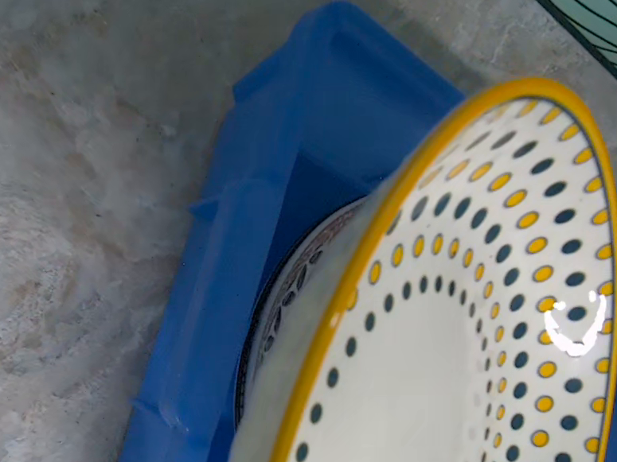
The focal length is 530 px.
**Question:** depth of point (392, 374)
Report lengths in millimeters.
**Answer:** around 157mm

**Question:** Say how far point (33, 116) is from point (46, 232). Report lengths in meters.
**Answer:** around 0.051m

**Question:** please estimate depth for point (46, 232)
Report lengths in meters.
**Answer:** around 0.243m

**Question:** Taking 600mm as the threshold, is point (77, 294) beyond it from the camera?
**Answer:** no

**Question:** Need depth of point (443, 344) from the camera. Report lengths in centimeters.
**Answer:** around 17.9cm

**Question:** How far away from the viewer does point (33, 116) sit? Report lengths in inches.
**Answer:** around 9.6in

